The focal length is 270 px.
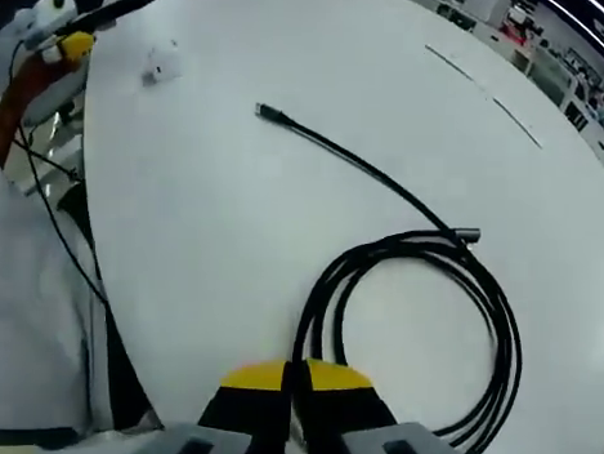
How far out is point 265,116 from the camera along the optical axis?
0.22 m

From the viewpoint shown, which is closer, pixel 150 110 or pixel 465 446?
pixel 465 446

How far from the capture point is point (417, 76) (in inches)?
12.59

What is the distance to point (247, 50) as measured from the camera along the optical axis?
28.8 centimetres

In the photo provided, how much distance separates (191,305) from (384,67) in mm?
358

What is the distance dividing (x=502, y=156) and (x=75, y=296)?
58.9 centimetres

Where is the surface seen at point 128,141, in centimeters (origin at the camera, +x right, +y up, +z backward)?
(-14.6, 7.5, -18.9)

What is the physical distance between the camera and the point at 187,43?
0.971ft

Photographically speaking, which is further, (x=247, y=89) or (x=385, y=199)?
(x=247, y=89)

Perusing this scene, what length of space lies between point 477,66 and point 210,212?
0.66m

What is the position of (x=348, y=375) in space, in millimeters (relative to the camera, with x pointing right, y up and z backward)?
(18, -57, -93)

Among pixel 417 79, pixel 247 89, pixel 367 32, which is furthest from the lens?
pixel 367 32

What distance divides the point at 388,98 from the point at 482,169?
0.13 metres

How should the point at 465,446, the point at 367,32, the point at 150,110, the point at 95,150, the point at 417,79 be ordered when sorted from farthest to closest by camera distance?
the point at 367,32 > the point at 417,79 > the point at 150,110 > the point at 95,150 > the point at 465,446

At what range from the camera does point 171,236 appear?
15.3 centimetres

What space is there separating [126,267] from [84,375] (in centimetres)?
26.9

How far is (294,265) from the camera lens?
156mm

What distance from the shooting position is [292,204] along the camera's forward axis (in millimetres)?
176

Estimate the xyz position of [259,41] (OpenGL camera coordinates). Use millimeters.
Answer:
(-56, 254, -307)

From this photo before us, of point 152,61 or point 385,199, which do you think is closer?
point 385,199

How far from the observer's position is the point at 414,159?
0.22 meters

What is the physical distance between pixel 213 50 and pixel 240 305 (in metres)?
0.32

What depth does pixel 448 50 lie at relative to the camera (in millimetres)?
456
